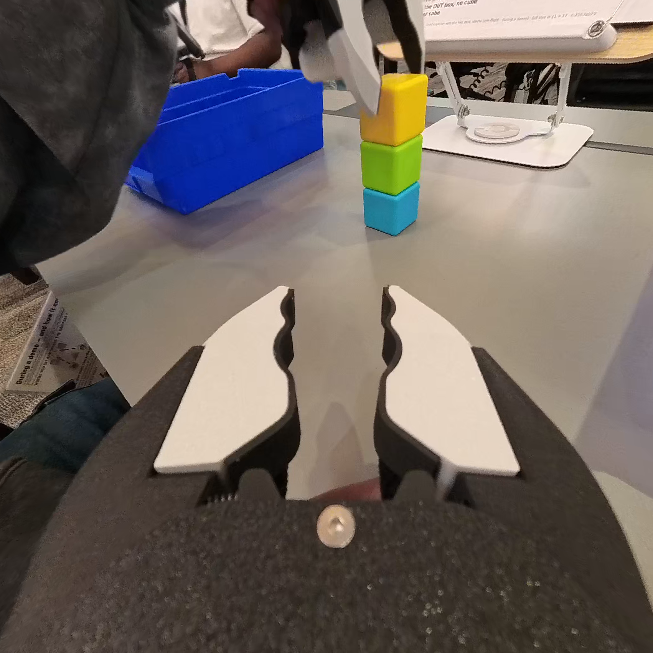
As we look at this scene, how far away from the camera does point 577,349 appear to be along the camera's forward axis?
0.20m

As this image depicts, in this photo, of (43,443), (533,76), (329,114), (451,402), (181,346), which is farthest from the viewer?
(533,76)

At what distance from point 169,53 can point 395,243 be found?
238 millimetres

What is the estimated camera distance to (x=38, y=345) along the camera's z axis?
619 millimetres

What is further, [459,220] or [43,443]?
[43,443]

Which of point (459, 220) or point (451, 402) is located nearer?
point (451, 402)

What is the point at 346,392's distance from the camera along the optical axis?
0.20 meters

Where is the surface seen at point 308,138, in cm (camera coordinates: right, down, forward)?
(-2.8, -29.6, 47.4)

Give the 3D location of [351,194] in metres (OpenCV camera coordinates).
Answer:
(0.033, -0.168, 0.382)

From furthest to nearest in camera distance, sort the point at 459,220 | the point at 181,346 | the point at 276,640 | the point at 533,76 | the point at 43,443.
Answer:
the point at 533,76 → the point at 43,443 → the point at 459,220 → the point at 181,346 → the point at 276,640

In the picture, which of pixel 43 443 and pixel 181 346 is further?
pixel 43 443

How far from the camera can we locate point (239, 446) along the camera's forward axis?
67mm

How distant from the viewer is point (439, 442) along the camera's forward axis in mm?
66

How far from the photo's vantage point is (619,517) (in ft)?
0.45

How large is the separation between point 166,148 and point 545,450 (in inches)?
16.43

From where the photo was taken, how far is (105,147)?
24.2 centimetres

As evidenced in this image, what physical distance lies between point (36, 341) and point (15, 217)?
49.8 centimetres

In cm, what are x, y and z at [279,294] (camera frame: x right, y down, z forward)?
(-1.7, -1.2, 11.7)

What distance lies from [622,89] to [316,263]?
1847 mm

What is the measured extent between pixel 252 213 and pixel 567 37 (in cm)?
35.9

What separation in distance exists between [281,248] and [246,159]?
187mm

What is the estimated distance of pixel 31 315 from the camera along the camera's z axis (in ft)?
4.98

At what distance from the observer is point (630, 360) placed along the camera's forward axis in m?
0.18
